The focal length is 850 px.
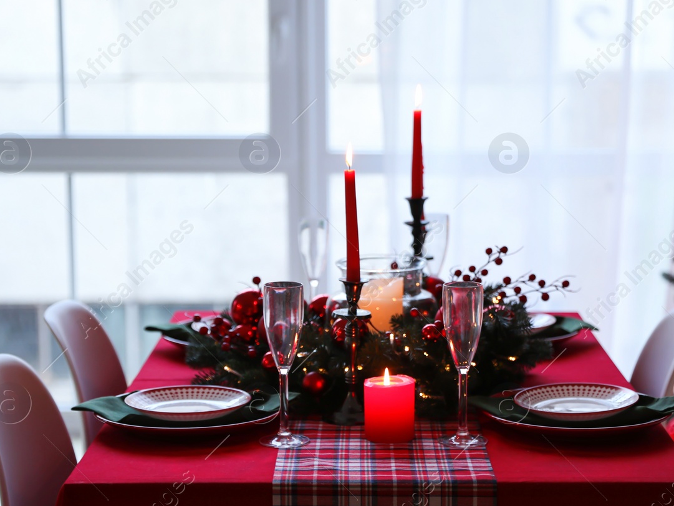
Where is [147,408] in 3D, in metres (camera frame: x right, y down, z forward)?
(-0.30, 0.24, 1.35)

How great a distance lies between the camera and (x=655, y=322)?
2.93 m

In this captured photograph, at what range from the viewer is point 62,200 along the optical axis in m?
3.12

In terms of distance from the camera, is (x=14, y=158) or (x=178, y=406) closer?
(x=178, y=406)

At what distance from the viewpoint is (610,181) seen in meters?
2.91

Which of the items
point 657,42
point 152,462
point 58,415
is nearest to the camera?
point 152,462

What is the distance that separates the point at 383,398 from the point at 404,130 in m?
1.77

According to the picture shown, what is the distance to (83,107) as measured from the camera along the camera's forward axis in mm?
3042

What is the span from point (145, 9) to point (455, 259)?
1.38 metres

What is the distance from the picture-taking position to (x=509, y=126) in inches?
113

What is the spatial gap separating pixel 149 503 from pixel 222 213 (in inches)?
82.2

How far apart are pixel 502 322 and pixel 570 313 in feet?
2.50

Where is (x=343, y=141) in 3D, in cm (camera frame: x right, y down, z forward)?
(2, -40, 305)

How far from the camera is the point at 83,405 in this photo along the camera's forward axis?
128 cm

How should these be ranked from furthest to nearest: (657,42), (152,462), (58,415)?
(657,42) → (58,415) → (152,462)

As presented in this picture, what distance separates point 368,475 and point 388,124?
190 cm

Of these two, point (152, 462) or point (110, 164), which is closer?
point (152, 462)

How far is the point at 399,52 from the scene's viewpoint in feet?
9.35

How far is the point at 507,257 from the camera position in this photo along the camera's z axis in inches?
117

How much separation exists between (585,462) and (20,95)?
2541 millimetres

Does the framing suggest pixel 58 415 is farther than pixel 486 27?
No

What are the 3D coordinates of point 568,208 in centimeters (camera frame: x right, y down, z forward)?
(81, -16, 292)

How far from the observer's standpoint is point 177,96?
3037 mm
